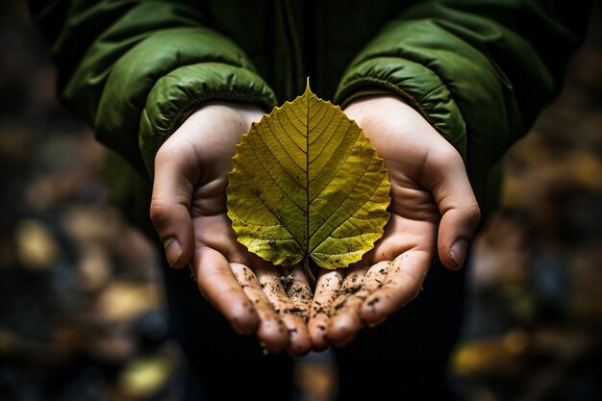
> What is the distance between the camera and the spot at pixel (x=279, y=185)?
62.1 centimeters
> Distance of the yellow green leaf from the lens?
62.5 centimeters
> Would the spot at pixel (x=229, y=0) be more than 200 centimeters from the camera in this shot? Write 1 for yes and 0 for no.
0
